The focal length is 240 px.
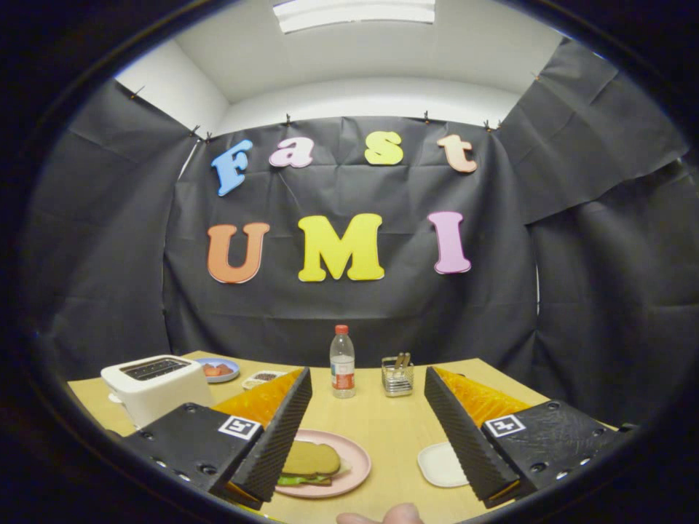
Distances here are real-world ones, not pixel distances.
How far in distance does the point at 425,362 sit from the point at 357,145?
1.214 meters

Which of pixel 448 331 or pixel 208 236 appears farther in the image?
pixel 208 236

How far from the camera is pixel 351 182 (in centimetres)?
103.2

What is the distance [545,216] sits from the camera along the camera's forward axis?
743 mm

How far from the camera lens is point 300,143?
106.8cm

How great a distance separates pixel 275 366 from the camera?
776 millimetres

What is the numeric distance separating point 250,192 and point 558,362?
1.697 m

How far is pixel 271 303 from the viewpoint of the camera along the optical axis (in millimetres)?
953

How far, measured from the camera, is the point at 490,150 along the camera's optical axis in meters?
0.962

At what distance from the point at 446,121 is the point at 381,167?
22.54 inches

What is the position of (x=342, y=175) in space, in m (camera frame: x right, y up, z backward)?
(-0.041, 0.466, -1.040)

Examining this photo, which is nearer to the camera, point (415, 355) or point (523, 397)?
point (523, 397)

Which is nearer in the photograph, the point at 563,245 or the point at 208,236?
the point at 563,245

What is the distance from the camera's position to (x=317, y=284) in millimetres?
968

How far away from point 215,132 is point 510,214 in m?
1.863

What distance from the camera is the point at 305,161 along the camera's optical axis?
3.457ft

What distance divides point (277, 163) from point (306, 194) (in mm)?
280

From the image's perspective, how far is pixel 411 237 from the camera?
3.188 feet

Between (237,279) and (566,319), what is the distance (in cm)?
144.0

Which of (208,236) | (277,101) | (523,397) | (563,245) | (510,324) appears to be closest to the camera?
(523,397)

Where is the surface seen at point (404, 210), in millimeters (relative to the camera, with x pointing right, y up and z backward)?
(239, 262, -998)

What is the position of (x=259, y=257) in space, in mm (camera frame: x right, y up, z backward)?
(-404, 22, -996)

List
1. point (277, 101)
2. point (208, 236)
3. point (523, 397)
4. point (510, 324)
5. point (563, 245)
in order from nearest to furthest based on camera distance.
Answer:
point (523, 397), point (563, 245), point (510, 324), point (208, 236), point (277, 101)
